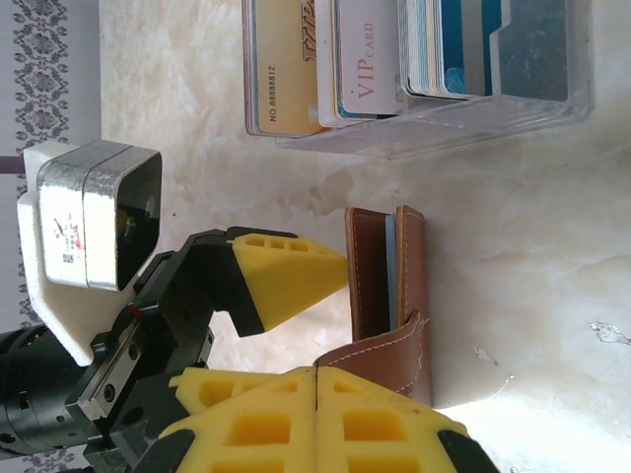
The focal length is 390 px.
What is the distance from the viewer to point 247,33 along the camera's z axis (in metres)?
0.17

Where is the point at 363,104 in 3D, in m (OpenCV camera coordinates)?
(0.019, -0.055, 0.157)

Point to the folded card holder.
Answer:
(409, 286)

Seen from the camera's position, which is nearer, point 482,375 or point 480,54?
point 480,54

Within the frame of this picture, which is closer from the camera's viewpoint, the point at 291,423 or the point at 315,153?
the point at 291,423

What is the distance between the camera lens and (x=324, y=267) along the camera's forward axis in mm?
204

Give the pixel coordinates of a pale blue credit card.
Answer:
[391,267]

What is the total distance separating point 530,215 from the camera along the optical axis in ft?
0.55

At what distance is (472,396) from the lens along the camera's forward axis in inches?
7.39

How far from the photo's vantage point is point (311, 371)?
86mm

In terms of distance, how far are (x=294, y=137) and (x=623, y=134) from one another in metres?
0.13

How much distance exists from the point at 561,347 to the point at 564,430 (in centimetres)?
3.4

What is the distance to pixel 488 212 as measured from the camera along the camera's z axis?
180 mm

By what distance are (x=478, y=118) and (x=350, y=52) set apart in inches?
2.29

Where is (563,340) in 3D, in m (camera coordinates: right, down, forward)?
(0.103, 0.041, 0.159)

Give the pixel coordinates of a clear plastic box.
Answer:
(424, 133)

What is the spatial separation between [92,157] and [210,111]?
253mm

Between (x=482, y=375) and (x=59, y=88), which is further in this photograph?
(x=59, y=88)

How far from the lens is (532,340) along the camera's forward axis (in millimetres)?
167

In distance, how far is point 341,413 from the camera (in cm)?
6.9
